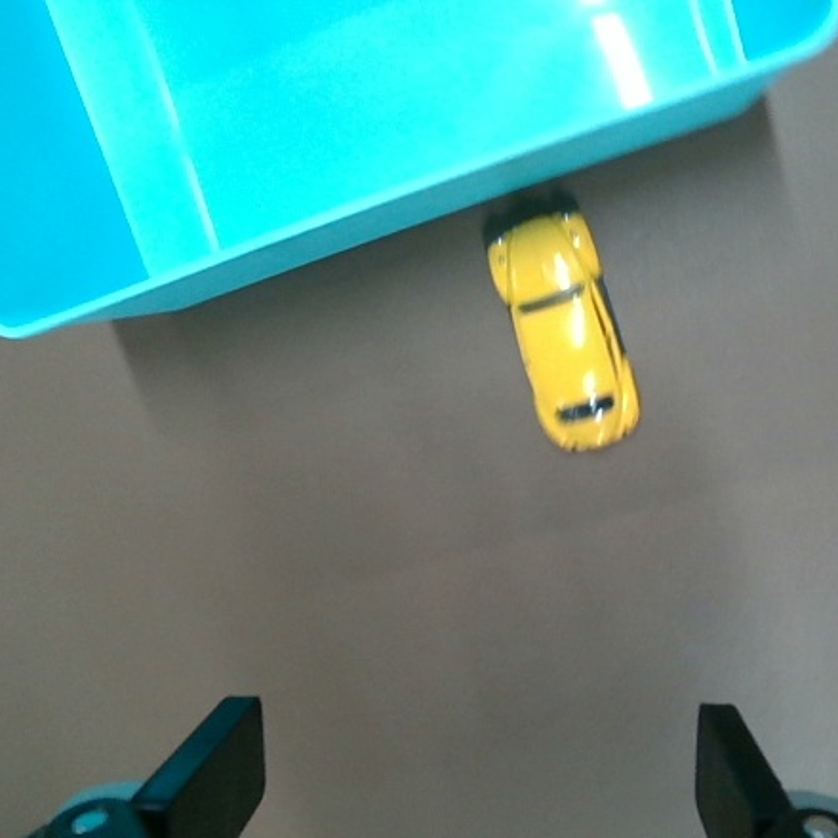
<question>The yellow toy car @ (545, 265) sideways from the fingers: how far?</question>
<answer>right 18 millimeters</answer>
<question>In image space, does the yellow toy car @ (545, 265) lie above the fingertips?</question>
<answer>yes</answer>
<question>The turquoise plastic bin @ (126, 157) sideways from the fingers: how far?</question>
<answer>left 182 millimeters</answer>
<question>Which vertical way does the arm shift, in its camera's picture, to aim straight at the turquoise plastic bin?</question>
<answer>up</answer>
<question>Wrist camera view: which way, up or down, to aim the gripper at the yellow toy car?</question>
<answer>up</answer>
